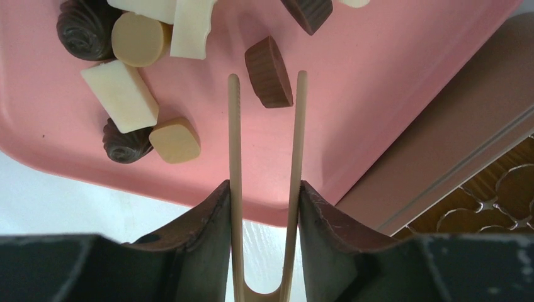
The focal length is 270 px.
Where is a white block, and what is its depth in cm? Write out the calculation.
Location: (114, 80)
Edge pixels: (103, 64), (146, 126)
Size in the image = sqrt((146 - 103)^2 + (126 - 64)^2) = 75 px
Actual size: about 3.5 cm
Depth = focal length * actual size / size in the image = 270 * 3.5 / 75 = 12.6 cm
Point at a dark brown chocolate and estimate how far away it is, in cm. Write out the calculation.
Location: (264, 61)
Edge pixels: (258, 42), (277, 107)
Size in the image = sqrt((277 - 258)^2 + (107 - 42)^2) = 68 px
Actual size: about 3.3 cm
Depth = focal length * actual size / size in the image = 270 * 3.3 / 68 = 13.1 cm
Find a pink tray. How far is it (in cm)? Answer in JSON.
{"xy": [386, 51], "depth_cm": 14.7}
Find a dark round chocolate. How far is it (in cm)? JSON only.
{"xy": [126, 146], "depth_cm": 15.1}
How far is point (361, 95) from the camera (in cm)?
16.3
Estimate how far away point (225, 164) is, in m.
0.187
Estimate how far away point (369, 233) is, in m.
0.075
